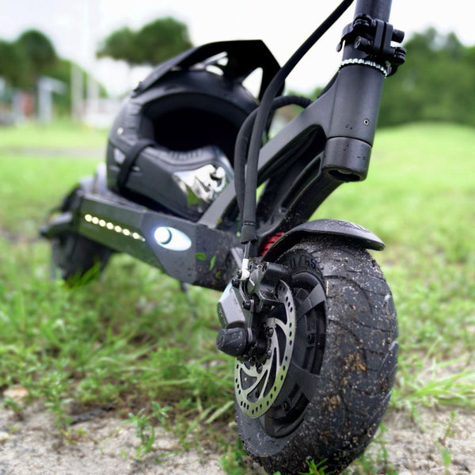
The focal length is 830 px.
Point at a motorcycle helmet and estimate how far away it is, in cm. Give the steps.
Location: (186, 127)
Edges: (134, 199), (248, 40)
Size in pixels = √((248 − 134)² + (199 − 40)²) = 196 px
Actual size ≈ 29.8 cm
Distance = focal length × actual size ÷ size in pixels = 830 × 29.8 ÷ 196 = 126.2 cm
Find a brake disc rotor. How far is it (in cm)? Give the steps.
Location: (274, 362)
Edges: (247, 416), (290, 287)
Size in pixels = √((290 − 247)² + (416 − 287)²) = 136 px
Actual size ≈ 15.2 cm
Distance = focal length × actual size ÷ size in pixels = 830 × 15.2 ÷ 136 = 92.8 cm
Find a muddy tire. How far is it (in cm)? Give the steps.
Location: (328, 363)
Edges: (305, 470), (355, 245)
Size in pixels = √((355 − 305)² + (470 − 245)²) = 230 px
Actual size ≈ 24.6 cm
Distance = focal length × actual size ÷ size in pixels = 830 × 24.6 ÷ 230 = 88.8 cm
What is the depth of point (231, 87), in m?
1.267
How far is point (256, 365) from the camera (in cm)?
96.3
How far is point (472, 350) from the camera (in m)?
1.333
